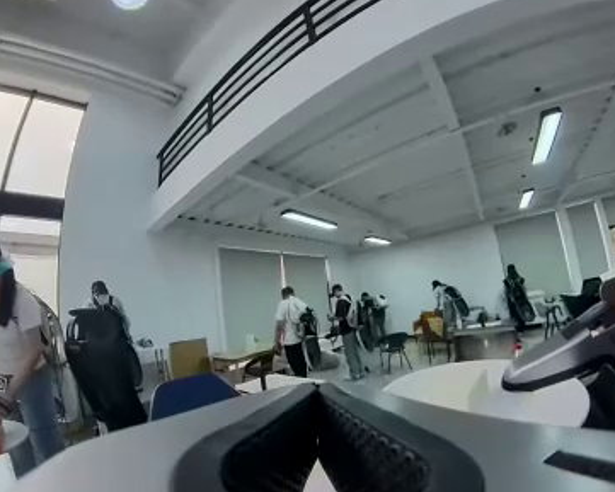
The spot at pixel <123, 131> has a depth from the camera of 3.27m.
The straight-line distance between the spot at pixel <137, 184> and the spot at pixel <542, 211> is 7.51m.
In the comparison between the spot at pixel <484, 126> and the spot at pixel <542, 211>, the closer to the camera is the spot at pixel <484, 126>.
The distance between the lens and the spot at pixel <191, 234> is 3.88m.
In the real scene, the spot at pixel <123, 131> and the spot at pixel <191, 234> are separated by 1.91m, point to point.
